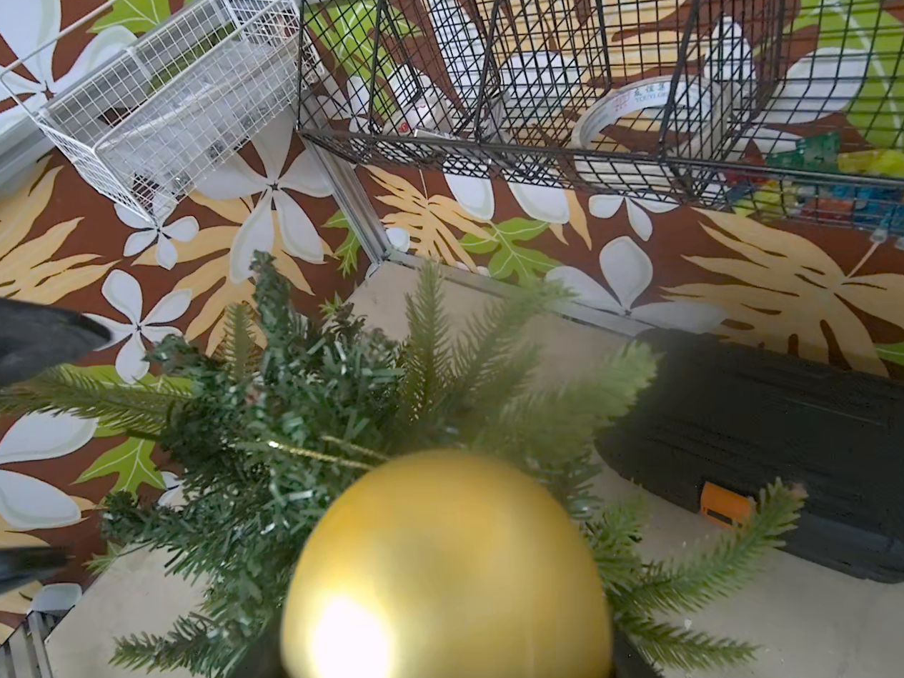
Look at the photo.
Question: Shift the hand to face the gold ball at (446, 617): how much over and up or down, in millimeters? Digits only. Count right and up as positive.
Answer: 1, 29

